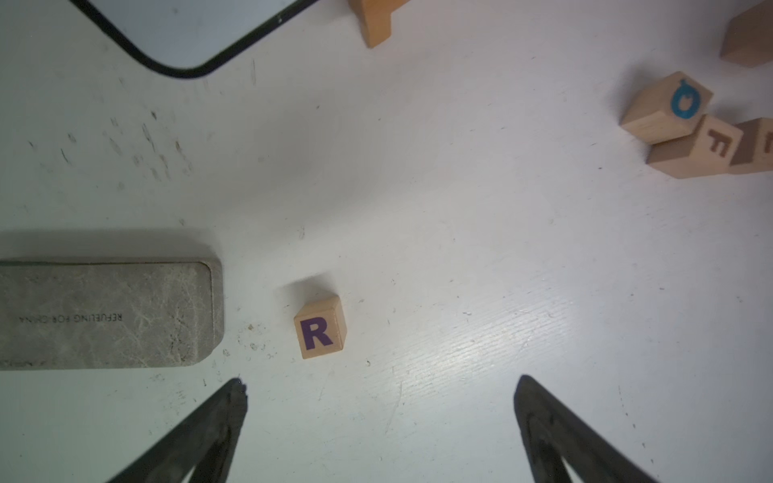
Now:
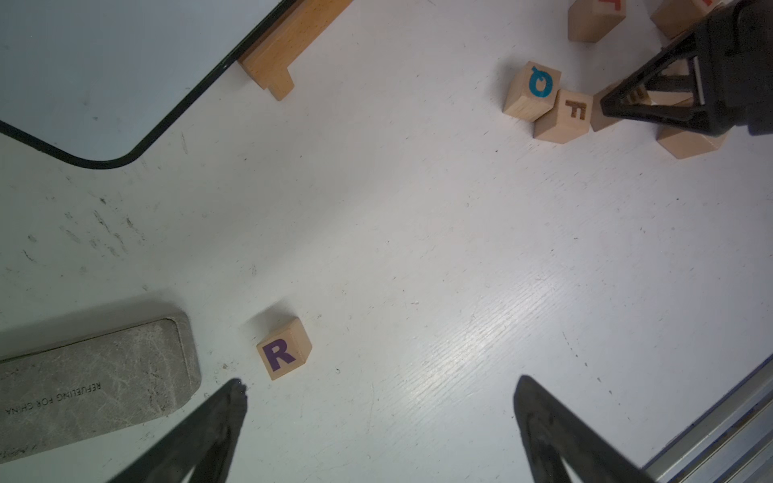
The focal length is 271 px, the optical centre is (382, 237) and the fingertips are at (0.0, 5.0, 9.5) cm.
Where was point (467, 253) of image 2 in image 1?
[537, 274]
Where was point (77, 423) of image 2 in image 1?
[91, 350]
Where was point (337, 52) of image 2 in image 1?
[448, 7]
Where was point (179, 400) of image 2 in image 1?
[200, 354]
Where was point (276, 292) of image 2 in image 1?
[321, 263]
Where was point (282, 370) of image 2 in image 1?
[315, 351]
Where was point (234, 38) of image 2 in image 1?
out of view
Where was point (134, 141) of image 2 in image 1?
[211, 52]
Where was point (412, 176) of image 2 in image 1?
[497, 173]
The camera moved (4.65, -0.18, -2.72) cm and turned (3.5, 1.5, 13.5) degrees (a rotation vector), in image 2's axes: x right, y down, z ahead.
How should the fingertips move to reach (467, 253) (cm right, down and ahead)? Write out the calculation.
In image 1: (537, 274)
Lens distortion: small
Corrected for the turn = (537, 274) rotated by (-3.5, -1.5, -13.5) degrees = (535, 254)
Parallax in x = 535 - 467 = 68 px
Pixels from centre = 535 - 382 = 153 px
Depth = (focal length · move right - pixels from centre · move ahead) / parallax = (271 · 4.65 - 153 · (-2.72)) / 68 = (1260.15 - (-416.16)) / 68 = 1676.31 / 68 = 24.7 cm
Right of the camera ≈ 7.8 cm
Down from the camera ≈ 1.3 cm
From the fingertips = (right, down, depth) - fingertips = (7.8, 1.3, 24.7) - (0.0, 5.0, 9.5) = (7.8, -3.7, 15.2) cm
Between the fingers? no
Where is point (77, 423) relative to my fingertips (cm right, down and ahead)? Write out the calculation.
In image 1: (91, 350)
Lens distortion: small
Corrected for the turn = (91, 350) rotated by (-3.5, -1.5, -13.5) degrees = (103, 444)
Parallax in x = 103 - 77 = 26 px
Pixels from centre = 103 - 382 = -279 px
Depth = (focal length · move right - pixels from centre · move ahead) / parallax = (271 · 4.65 - (-279) · (-2.72)) / 26 = (1260.15 - 758.88) / 26 = 501.27 / 26 = 19.3 cm
Right of the camera ≈ -21.8 cm
Down from the camera ≈ 12.4 cm
From the fingertips = (right, down, depth) - fingertips = (-21.8, 12.4, 19.3) - (0.0, 5.0, 9.5) = (-21.8, 7.4, 9.8) cm
Between the fingers? no
